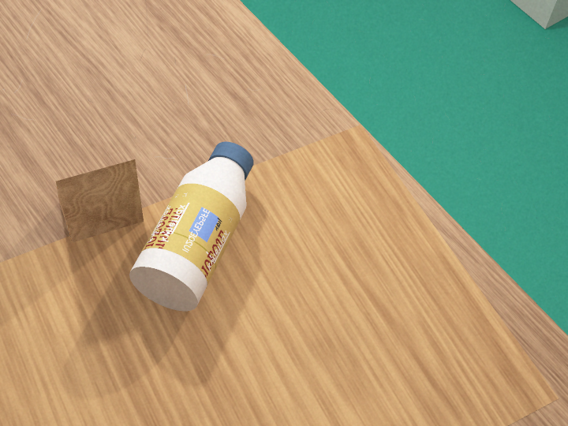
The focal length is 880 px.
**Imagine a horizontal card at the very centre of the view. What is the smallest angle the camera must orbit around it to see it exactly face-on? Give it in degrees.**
approx. 34°

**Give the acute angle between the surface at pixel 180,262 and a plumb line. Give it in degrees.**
approx. 71°

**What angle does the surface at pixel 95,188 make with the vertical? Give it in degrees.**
approx. 0°

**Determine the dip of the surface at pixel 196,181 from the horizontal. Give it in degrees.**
approx. 22°

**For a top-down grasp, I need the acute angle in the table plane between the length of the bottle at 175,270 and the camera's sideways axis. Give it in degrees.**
approx. 69°

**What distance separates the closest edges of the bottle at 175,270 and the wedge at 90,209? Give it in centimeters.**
approx. 1.9 centimeters

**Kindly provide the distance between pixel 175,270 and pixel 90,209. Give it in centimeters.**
approx. 8.3 centimeters

